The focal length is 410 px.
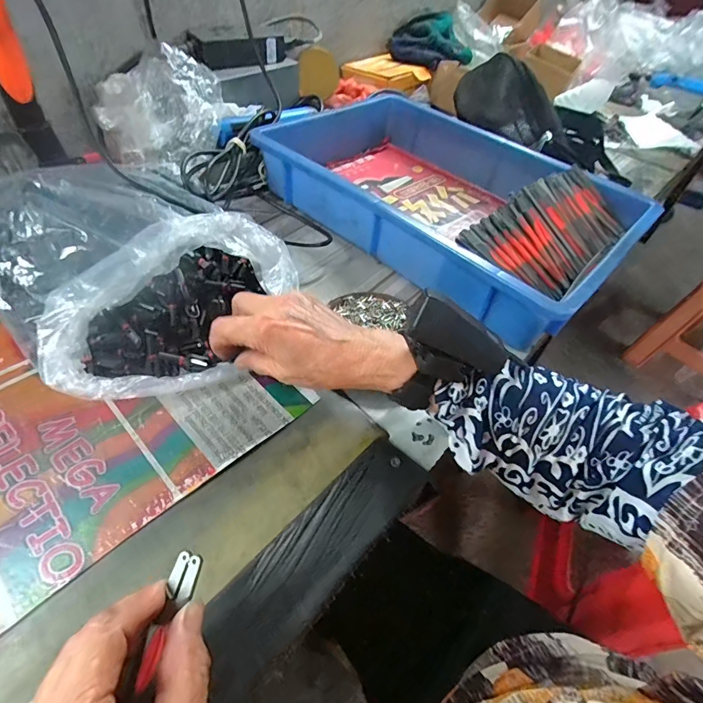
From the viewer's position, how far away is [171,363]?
346mm

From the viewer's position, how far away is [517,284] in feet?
1.182

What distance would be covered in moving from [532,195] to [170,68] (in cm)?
44.1

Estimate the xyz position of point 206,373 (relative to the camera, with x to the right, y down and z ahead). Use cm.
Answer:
(-12.0, 1.8, 34.1)

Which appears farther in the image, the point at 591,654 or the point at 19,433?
the point at 591,654

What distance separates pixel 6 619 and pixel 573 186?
2.122ft

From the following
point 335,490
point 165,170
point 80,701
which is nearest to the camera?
point 80,701

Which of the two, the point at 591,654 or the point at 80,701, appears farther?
the point at 591,654

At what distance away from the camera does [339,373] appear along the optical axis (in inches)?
11.54

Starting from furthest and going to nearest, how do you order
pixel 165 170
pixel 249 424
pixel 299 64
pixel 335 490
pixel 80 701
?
pixel 299 64, pixel 165 170, pixel 249 424, pixel 335 490, pixel 80 701

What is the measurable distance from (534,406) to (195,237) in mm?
299

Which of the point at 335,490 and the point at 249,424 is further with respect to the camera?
the point at 249,424

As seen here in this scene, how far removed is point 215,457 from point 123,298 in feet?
0.457

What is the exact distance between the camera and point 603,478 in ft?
0.925

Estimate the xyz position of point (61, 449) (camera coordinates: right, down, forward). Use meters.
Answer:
(-0.214, 0.072, 0.303)

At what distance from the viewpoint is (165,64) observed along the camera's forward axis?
0.481 m

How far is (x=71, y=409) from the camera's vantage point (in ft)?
1.062

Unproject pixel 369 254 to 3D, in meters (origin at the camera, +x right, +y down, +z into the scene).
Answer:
(0.022, -0.115, 0.487)

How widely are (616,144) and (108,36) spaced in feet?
2.929

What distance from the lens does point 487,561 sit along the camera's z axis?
3.036 feet

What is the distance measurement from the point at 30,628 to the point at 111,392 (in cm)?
14.5

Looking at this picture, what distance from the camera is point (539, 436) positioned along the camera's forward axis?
29.1 cm

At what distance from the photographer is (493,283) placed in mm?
373
